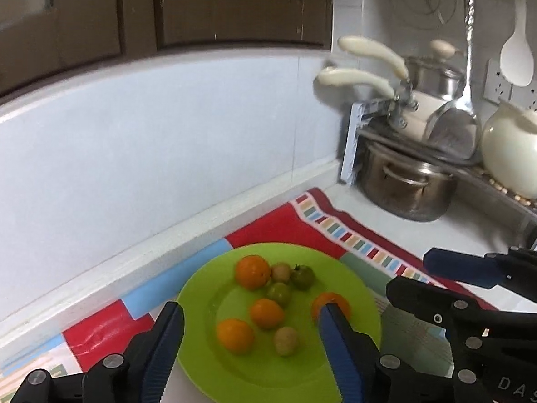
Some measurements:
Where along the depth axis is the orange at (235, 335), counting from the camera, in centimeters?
around 24.9 cm
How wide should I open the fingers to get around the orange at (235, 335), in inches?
around 1.4 in
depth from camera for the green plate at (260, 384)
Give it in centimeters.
around 23.1 cm
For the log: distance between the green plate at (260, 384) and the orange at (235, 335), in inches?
around 2.1 in
